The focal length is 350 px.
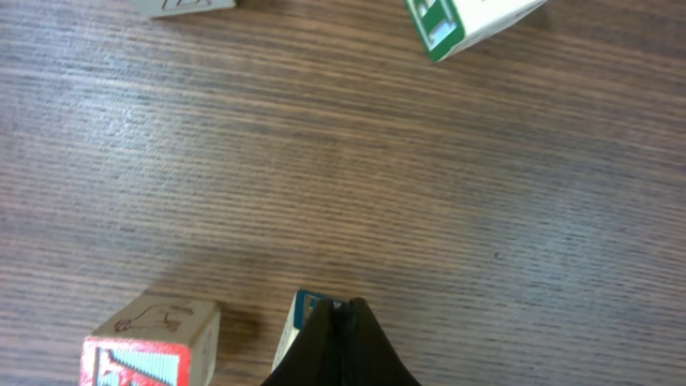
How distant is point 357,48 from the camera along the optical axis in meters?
0.12

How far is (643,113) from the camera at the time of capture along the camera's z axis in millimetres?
134

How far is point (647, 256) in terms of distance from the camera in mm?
140

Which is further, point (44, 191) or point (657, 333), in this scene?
point (657, 333)

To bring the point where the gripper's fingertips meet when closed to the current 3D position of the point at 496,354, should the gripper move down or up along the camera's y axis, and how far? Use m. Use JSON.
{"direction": "down", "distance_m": 0.031}

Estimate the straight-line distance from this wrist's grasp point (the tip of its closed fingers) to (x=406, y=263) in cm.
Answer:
4.4

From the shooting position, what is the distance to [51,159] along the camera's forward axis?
0.393ft

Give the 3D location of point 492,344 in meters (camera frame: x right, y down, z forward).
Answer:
(0.059, 0.060, 0.138)

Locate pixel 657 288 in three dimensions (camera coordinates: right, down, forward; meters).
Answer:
(0.129, 0.039, 0.141)

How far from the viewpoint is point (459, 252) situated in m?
0.13

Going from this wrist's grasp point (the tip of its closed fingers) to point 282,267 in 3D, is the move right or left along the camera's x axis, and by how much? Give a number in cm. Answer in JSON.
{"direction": "left", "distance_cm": 2.1}

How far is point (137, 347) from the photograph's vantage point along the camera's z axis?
0.10 m

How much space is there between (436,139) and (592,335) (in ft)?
0.34

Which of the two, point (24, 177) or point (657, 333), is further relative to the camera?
point (657, 333)

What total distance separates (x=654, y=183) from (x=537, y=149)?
0.05m

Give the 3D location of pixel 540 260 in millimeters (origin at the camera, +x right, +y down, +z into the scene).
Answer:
(77, 26, 135)

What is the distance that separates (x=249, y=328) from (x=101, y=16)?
121 millimetres

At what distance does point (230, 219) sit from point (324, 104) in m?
0.05

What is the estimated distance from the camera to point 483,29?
9.7cm

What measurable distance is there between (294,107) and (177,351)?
8.4 centimetres

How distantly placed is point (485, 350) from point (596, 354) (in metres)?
0.05

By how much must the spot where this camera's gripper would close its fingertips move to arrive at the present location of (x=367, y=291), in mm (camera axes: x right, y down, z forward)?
(10, 3, 36)

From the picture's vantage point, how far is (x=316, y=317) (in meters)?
0.08

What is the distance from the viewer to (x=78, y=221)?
0.400ft
